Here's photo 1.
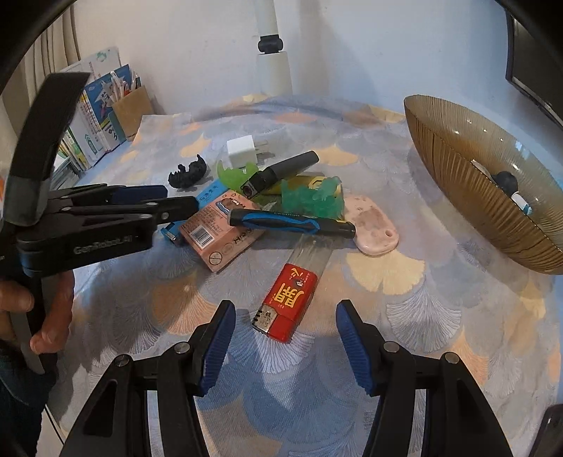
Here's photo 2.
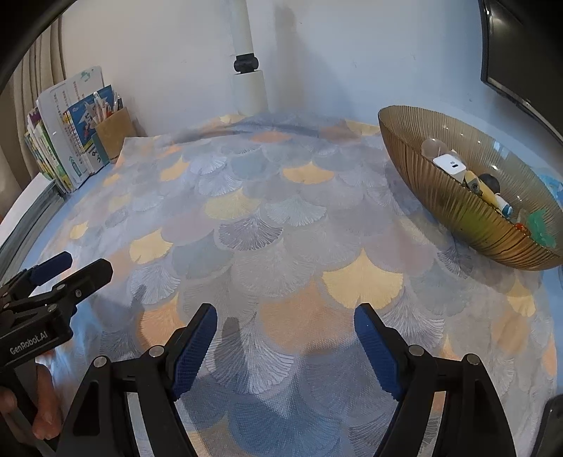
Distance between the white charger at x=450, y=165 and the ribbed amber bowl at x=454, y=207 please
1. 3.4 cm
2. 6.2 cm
2

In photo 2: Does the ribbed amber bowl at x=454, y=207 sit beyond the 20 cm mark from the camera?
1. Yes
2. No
2

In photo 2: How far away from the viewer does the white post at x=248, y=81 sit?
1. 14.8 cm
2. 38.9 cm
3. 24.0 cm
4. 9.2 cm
3

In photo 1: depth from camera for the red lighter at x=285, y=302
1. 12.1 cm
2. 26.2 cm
1

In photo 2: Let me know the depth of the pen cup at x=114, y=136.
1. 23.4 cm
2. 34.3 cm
2

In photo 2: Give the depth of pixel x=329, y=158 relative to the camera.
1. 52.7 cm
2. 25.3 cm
2

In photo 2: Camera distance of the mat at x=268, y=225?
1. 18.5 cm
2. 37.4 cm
1

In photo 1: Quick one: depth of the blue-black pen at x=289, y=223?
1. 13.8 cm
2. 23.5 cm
1

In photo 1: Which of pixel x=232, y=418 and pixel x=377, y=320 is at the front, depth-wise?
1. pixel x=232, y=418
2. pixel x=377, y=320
1

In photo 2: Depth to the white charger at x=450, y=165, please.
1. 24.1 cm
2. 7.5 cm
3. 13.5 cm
3

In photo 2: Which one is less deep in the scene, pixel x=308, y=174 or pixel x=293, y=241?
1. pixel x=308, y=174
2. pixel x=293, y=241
2

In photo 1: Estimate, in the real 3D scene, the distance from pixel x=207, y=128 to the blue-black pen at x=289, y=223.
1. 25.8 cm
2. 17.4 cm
1

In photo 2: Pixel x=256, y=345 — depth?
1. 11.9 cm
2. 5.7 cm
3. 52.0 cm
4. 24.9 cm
1

